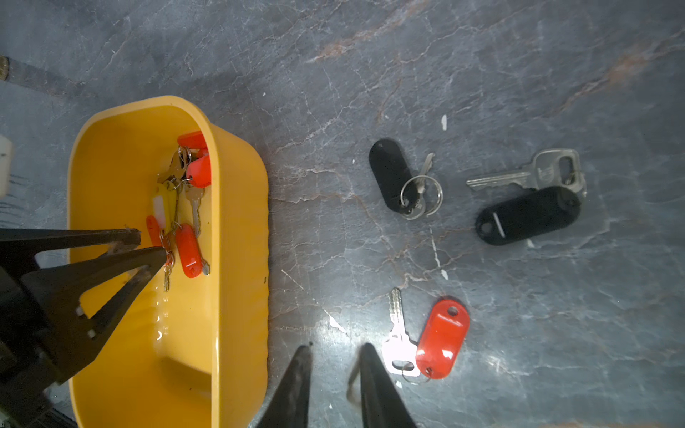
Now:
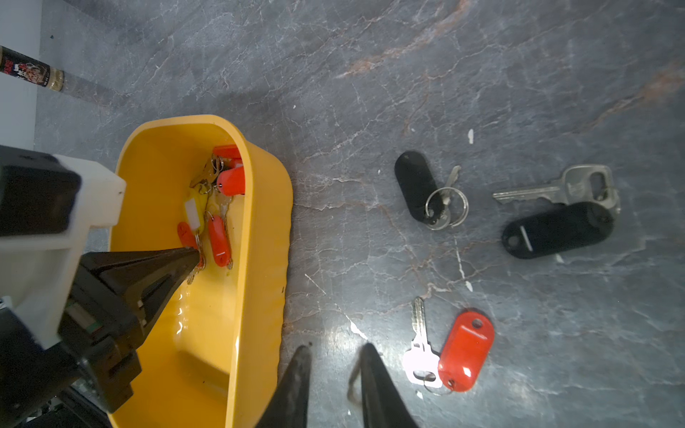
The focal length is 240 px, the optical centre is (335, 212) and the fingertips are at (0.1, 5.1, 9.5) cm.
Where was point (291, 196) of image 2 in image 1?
[267, 188]
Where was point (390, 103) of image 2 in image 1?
[363, 89]
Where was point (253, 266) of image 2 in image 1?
[227, 261]
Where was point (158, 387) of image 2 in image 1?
[139, 398]
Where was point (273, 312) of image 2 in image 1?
[254, 305]
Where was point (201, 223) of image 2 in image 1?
[171, 220]
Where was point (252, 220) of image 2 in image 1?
[221, 209]
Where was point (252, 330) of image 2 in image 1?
[231, 328]
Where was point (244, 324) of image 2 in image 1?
[222, 322]
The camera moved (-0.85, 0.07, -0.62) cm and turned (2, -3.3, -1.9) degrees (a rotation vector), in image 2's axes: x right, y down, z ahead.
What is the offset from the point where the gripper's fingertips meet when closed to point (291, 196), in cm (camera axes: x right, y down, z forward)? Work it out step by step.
In image 1: (267, 188)
Lens distortion: small
Without the rotation = (267, 188) rotated by (-2, 3.3, 1.9) degrees = (283, 195)
Shift in x = 283 − 291 = -8 px, too small to triangulate
Depth by eye ≈ 20.2 cm
Right of the camera = (x − centre x) × depth ÷ focal length = (291 − 335) × 20.2 ÷ 240 = -3.7 cm
Down from the camera = (y − centre y) × depth ÷ focal length = (196 − 212) × 20.2 ÷ 240 = -1.3 cm
Offset = (right, down, depth) − fingertips = (-3.7, -1.3, 20.2) − (0.1, 5.1, 9.5) = (-3.8, -6.4, 10.7) cm
Between the fingers? no
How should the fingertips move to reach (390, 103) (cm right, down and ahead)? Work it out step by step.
In image 1: (363, 89)
Lens distortion: small
Without the rotation = (363, 89) rotated by (-2, 3.3, 1.9) degrees = (380, 100)
Shift in x = 380 − 390 = -10 px
Pixels from centre = 380 − 335 = 45 px
Depth = (focal length × move right − pixels from centre × move ahead) ÷ shift = (240 × (-0.85) − 45 × (-0.62)) ÷ (-10) = (-204 − (-27.9)) ÷ (-10) = -176.1 ÷ (-10) = 17.6 cm
Right of the camera ≈ 4.0 cm
Down from the camera ≈ -7.5 cm
Offset = (right, down, depth) − fingertips = (4.0, -7.5, 17.6) − (0.1, 5.1, 9.5) = (3.9, -12.6, 8.1) cm
Between the fingers? no
